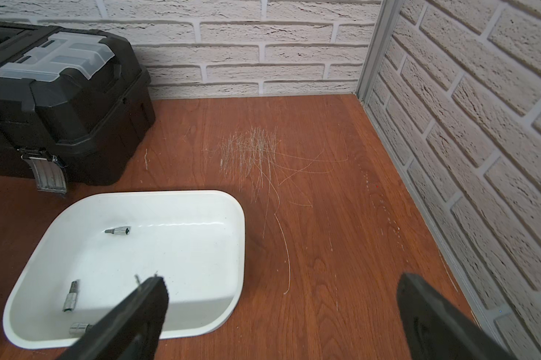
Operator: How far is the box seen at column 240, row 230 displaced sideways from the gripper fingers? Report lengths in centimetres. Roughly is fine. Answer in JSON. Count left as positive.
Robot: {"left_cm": 6}
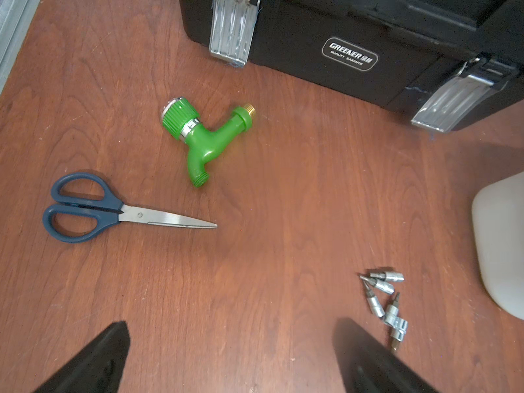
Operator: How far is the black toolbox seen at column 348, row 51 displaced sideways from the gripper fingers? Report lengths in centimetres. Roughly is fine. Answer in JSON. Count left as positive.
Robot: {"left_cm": -13}
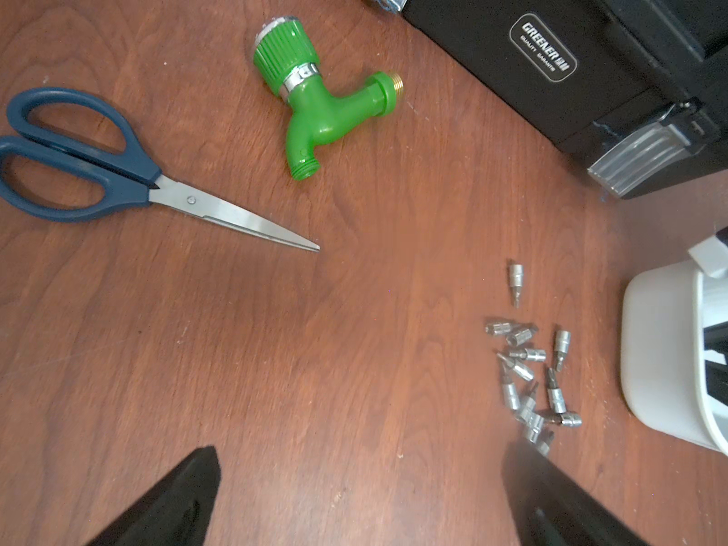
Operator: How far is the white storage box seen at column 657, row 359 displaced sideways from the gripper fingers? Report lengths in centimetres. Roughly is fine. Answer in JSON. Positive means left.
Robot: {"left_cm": -25}
